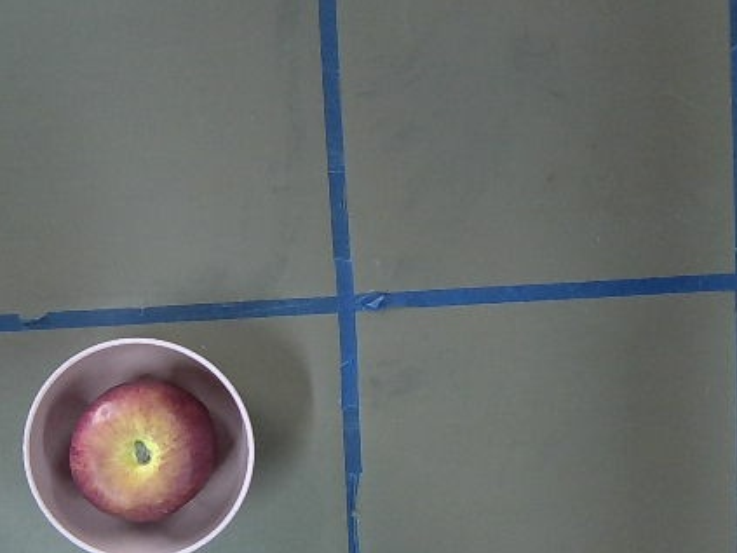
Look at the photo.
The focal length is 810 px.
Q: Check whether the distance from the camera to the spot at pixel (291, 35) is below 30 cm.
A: no
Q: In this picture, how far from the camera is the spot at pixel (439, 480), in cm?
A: 47.3 cm
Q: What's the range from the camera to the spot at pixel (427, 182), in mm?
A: 470 mm
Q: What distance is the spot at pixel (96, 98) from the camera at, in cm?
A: 46.7 cm
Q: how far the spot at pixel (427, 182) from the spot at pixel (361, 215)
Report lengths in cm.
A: 4.3 cm
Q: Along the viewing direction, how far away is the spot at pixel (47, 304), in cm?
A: 46.9 cm
